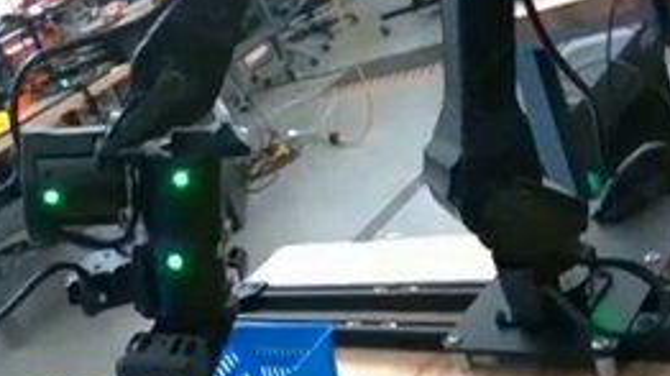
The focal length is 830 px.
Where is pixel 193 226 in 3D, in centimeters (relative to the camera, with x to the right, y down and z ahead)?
(-9.2, 2.5, 53.1)

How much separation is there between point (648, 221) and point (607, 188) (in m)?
0.044

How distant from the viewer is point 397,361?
67.7 cm

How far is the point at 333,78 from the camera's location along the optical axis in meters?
5.509

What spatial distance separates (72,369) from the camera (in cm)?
305.4

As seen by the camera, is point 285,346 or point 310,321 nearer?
point 285,346

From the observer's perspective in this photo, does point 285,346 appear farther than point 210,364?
Yes

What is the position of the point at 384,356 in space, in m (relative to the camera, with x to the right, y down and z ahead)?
(0.040, 0.141, 0.694)

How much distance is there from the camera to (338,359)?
28.18 inches

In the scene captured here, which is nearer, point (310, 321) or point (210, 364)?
point (210, 364)

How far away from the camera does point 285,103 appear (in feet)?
17.402

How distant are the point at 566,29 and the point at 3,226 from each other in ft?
9.198

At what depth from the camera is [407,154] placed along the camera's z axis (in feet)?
12.611

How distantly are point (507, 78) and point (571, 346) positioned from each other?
0.602 ft

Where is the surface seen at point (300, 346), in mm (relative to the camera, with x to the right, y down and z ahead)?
(-29, 130, 675)

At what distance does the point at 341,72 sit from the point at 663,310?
16.571 ft

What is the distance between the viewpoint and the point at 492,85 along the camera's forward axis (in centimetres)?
55.8

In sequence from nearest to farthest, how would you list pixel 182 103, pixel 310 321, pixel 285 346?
pixel 182 103, pixel 285 346, pixel 310 321

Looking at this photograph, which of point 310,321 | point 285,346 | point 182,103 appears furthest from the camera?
point 310,321

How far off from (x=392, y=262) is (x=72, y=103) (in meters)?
3.264

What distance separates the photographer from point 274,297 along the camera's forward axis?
0.835 m

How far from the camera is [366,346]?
0.716 m

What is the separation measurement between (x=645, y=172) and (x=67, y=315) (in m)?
3.327
